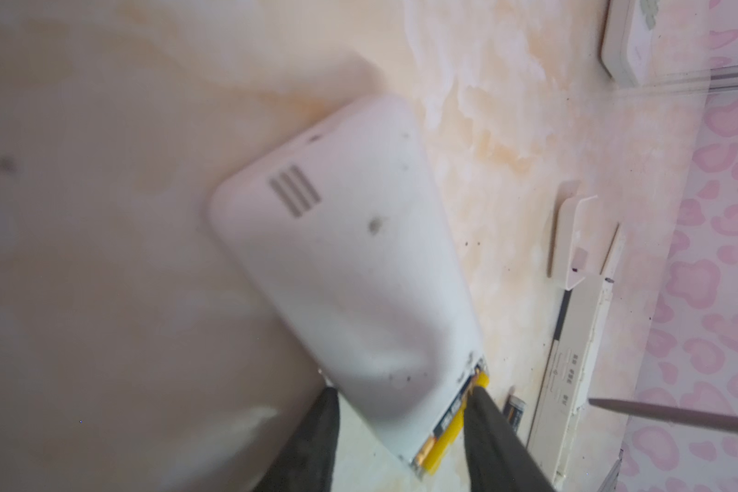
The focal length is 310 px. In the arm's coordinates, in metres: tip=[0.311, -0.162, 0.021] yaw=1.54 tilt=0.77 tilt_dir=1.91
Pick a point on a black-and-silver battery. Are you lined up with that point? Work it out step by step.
Black-and-silver battery: pixel (515, 403)
Spot straight below the gripper: (365, 378)
Offset right in the picture: about 0.107 m
Offset up in the picture: about -0.068 m
Picture right, in the arm's axes = (cos(yaw), sin(yaw)) = (cos(1.54), sin(1.54)) = (0.031, 1.000)
Picture up, in the arm's axes = (-sin(yaw), cos(yaw)) = (-1.000, 0.031)
Move = offset right * picture right + offset up * picture up = 0.107 * (0.031, 1.000) + (-0.068) * (-1.000, 0.031) = (0.071, 0.105) m
Target = tip + move = (0.311, -0.162) + (0.071, 0.105) = (0.382, -0.057) m
Length of the move = sqrt(0.071^2 + 0.105^2) = 0.127 m
Lined up (within 0.02 m)? 0.127 >= 0.02, so no
